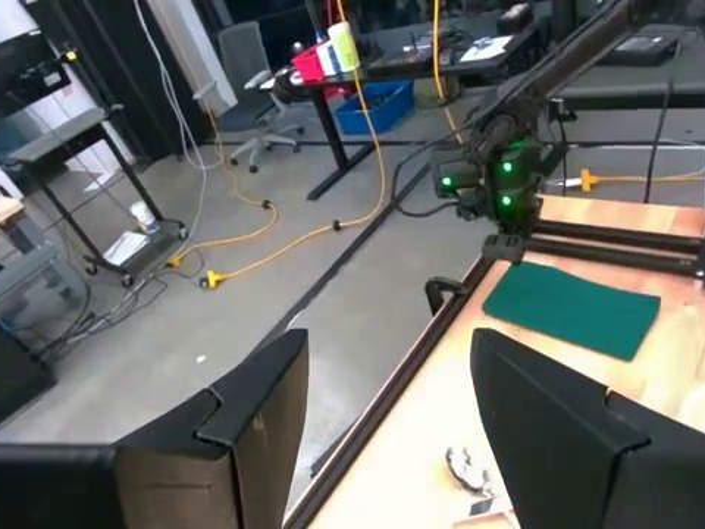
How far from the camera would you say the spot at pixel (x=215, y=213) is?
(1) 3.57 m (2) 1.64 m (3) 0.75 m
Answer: 1
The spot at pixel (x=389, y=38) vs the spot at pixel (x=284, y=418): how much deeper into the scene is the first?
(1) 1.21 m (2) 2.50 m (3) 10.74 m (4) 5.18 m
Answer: 2
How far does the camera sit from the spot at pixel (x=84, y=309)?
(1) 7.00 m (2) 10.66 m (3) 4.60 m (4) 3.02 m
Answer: 4
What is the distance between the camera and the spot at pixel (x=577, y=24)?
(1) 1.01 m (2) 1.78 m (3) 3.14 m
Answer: 1
